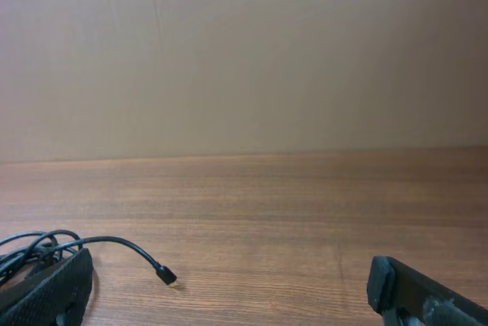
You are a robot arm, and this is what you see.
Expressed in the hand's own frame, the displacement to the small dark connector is 0.08 metres left, 0.17 metres down and 0.17 metres forward.
